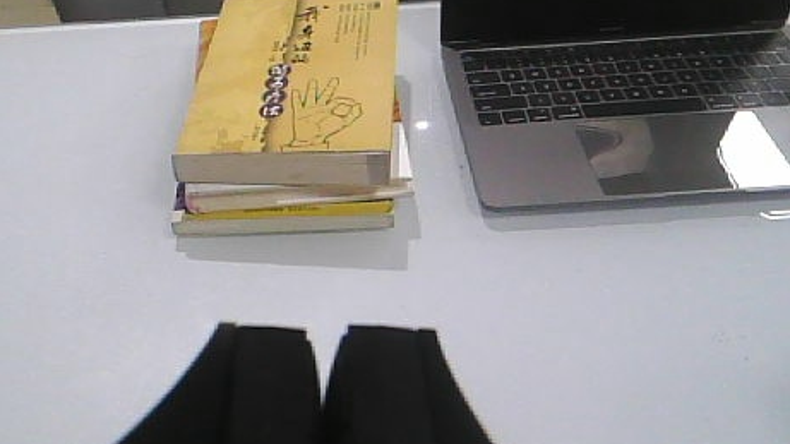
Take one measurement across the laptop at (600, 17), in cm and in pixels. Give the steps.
True size ≈ 29.8 cm
Endpoints: (442, 17), (787, 17)
Size in the image = 787 - 442 = 345 px
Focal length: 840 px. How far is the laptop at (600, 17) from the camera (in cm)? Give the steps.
Depth = focal length * true size / size in the image = 840 * 29.8 / 345 = 72.6 cm
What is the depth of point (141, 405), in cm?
48.3
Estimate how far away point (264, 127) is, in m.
0.568
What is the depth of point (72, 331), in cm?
52.7
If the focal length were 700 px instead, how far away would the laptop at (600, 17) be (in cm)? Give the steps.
Depth = focal length * true size / size in the image = 700 * 29.8 / 345 = 60.5 cm
